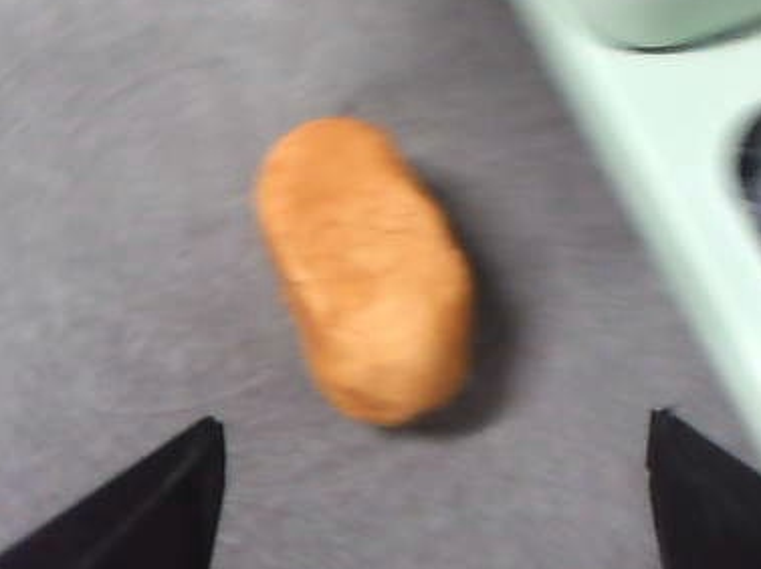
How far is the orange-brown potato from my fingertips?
0.122 metres

